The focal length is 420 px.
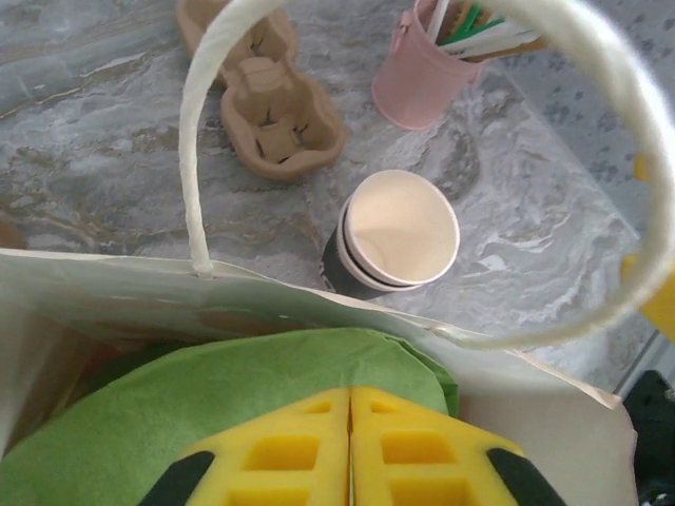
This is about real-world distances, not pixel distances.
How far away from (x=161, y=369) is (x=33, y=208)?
0.30 metres

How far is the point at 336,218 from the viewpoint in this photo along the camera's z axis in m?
0.43

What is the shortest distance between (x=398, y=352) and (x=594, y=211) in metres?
0.54

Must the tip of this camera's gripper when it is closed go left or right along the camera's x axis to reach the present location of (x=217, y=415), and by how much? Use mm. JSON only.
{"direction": "left", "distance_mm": 40}

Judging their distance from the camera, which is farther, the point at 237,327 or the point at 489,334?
the point at 489,334

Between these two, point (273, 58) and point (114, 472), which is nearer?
point (114, 472)

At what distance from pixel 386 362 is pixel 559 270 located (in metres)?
0.45

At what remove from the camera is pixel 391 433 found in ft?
0.23

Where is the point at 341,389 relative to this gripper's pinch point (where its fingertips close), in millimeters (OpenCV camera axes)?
(-2, -7, -7)

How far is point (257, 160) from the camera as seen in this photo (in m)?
0.36

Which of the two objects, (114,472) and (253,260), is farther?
(253,260)

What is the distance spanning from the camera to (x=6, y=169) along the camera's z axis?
1.125ft

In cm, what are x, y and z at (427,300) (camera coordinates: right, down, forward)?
(8.8, 4.9, 43.1)

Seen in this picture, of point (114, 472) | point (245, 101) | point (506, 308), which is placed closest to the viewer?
point (114, 472)

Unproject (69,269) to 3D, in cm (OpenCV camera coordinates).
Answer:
(-7.6, 0.4, 11.4)

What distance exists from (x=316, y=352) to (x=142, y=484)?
0.07m

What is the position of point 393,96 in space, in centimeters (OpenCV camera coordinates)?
(5.8, -17.7, 46.4)

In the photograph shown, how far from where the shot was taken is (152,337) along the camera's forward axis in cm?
25.0

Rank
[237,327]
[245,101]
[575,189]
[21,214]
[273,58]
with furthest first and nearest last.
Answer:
[575,189] → [273,58] → [245,101] → [21,214] → [237,327]

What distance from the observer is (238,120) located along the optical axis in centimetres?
37.2

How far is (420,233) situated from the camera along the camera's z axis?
34.8 centimetres

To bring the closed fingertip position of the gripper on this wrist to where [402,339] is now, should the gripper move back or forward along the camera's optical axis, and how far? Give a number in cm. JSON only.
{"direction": "forward", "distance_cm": 4.6}

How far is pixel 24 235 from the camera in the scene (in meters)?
0.33

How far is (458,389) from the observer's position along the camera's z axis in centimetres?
19.2

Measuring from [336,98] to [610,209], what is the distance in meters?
0.41

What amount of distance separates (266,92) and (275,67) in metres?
0.03

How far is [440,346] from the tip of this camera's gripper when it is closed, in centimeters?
6.6
